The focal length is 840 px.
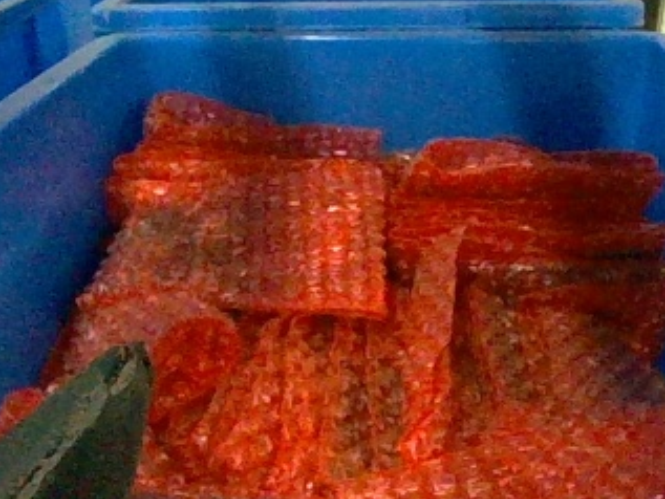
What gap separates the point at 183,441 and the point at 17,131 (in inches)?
6.38

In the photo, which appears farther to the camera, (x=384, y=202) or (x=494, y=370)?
(x=384, y=202)

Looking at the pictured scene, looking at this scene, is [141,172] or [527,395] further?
[141,172]

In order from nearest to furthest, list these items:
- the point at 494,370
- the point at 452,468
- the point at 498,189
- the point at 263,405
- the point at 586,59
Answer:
the point at 452,468 < the point at 263,405 < the point at 494,370 < the point at 498,189 < the point at 586,59

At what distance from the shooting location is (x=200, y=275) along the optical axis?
38.4 centimetres

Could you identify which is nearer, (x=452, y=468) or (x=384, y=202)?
(x=452, y=468)

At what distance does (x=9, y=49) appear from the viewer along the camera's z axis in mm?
626

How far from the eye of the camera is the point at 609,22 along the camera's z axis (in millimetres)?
513

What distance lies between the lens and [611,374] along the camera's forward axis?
0.365 metres

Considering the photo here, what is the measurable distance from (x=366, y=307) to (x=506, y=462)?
113mm

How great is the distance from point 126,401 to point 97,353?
0.855 feet

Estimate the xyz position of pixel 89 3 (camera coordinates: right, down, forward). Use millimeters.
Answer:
(-220, -225, 772)

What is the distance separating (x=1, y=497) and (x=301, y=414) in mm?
235

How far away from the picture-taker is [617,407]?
0.341m

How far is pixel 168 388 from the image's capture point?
321 millimetres

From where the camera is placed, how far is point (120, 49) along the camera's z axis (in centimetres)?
49.5

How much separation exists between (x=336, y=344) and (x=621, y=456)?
0.432ft

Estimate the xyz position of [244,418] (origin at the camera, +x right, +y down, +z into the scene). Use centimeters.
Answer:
(-3.0, 5.8, 30.2)

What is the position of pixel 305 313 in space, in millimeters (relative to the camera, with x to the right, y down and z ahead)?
(-11, 27, 364)

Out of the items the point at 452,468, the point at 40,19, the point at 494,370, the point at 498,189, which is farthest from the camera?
the point at 40,19

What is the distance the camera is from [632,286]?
0.410 metres

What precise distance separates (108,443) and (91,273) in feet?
1.172

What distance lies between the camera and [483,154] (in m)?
0.434
